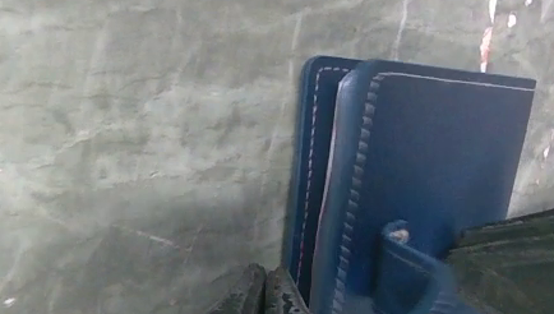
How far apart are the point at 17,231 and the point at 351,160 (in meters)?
0.09

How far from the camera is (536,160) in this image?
19.5 centimetres

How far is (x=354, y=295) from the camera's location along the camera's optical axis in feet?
0.51

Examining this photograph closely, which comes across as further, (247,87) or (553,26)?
(553,26)

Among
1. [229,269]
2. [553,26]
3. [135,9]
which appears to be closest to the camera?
[135,9]

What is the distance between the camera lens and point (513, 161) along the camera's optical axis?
0.17 metres

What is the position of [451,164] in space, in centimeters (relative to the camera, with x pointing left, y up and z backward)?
(-5.1, -0.2, -15.9)

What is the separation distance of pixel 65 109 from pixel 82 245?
0.113ft

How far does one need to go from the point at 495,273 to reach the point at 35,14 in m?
0.13

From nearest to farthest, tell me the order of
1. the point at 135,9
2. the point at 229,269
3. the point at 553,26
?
the point at 135,9
the point at 229,269
the point at 553,26

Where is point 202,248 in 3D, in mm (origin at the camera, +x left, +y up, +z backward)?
(21, -26, -152)

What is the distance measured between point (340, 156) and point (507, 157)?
0.185ft

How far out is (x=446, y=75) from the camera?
0.514ft

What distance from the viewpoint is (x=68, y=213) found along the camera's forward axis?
13.7cm

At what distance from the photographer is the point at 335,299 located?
15.6 cm

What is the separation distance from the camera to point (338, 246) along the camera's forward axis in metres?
0.15

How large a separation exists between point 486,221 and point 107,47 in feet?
0.39

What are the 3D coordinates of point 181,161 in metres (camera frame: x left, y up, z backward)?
(0.025, -0.001, -0.146)

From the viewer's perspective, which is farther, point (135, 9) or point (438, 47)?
point (438, 47)

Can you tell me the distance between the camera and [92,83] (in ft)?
0.44

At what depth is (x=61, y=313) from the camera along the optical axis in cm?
14.1
